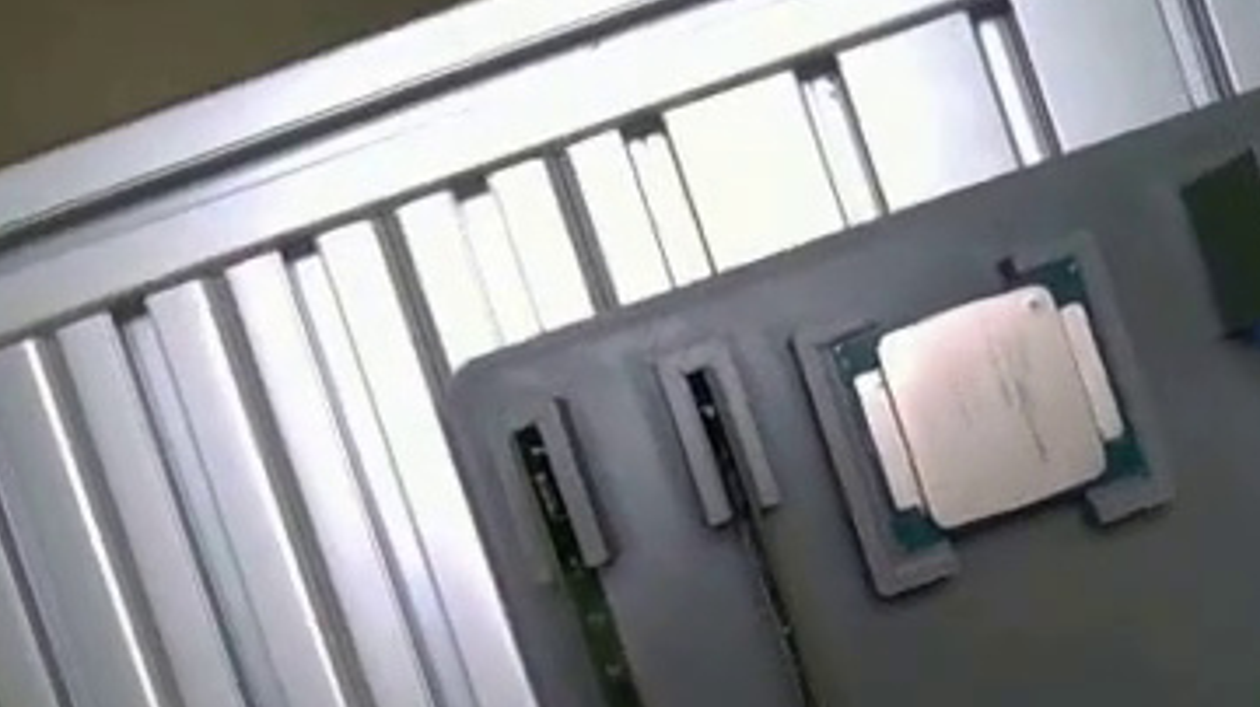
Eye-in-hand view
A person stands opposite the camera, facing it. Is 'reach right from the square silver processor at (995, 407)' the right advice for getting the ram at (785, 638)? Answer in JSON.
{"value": "yes"}
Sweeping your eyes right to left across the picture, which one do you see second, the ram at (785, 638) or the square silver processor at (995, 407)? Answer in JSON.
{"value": "the ram"}
